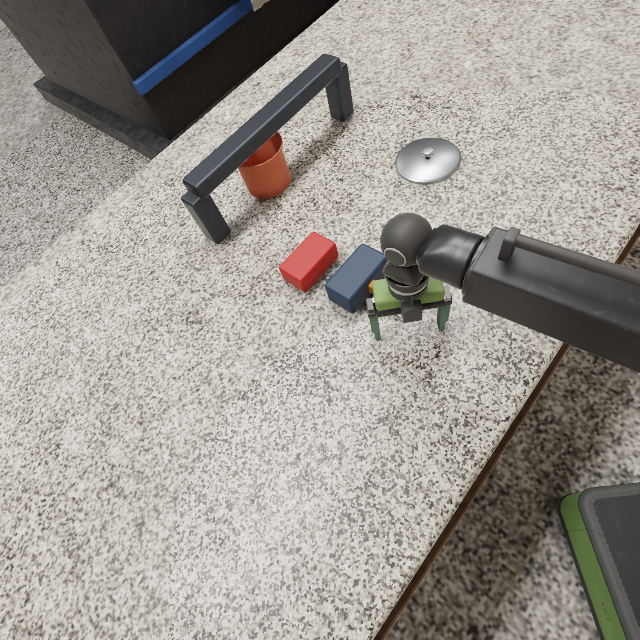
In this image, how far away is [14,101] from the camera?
3.479 metres

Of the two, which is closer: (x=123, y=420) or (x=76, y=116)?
(x=123, y=420)

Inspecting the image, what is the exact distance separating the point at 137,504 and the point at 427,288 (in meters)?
0.638

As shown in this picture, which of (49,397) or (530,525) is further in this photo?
(530,525)

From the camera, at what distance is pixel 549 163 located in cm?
91.9

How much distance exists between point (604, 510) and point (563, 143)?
0.937 m

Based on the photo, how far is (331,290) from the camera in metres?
0.805

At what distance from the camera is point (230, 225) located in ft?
3.375

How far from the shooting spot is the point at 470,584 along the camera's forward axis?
1.268m

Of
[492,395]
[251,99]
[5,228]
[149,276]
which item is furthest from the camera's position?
[5,228]

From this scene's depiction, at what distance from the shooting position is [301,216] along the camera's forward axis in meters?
0.994

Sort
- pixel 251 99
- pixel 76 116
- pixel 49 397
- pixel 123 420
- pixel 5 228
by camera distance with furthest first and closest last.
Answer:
pixel 76 116 > pixel 5 228 > pixel 251 99 > pixel 49 397 > pixel 123 420

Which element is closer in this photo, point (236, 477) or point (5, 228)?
point (236, 477)

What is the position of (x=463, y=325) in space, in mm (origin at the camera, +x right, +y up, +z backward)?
(274, -10, -774)

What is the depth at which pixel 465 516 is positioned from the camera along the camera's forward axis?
1358 mm

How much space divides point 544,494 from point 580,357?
0.531m

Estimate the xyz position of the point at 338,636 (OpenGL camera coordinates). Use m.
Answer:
(0.027, -0.456, -0.585)

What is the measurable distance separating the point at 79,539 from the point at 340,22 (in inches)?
64.56

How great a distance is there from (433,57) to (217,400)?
3.750ft

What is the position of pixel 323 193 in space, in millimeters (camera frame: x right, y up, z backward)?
(9, 317, -1017)

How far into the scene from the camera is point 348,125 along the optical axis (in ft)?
3.685

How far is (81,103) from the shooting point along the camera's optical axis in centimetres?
292.0

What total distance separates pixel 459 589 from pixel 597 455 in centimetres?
63.7
